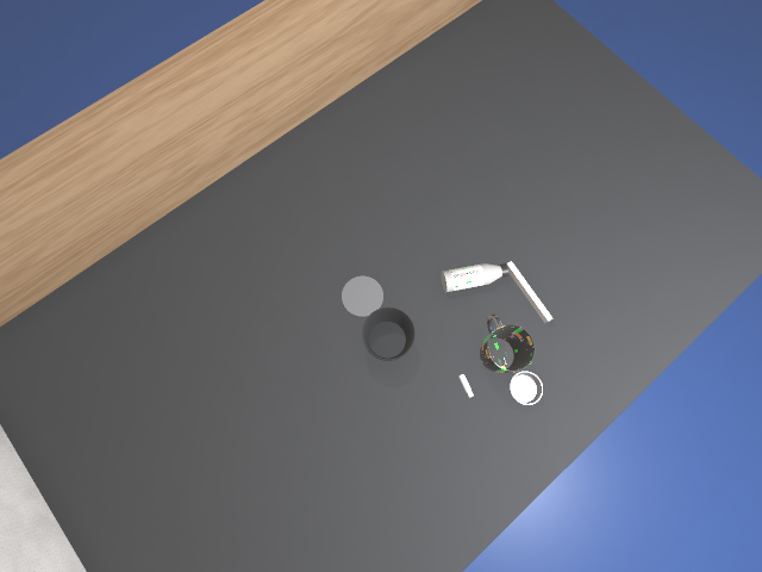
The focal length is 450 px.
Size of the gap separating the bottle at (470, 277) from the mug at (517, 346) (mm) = 78
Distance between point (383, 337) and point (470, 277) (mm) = 226
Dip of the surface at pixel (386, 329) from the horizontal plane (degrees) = 0
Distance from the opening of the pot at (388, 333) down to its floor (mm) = 78
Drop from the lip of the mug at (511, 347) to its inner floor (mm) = 103
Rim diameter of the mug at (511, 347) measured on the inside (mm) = 88
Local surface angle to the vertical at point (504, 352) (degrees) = 89
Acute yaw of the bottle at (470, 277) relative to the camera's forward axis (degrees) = 75
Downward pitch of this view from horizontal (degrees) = 74
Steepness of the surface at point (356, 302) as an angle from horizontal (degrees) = 0
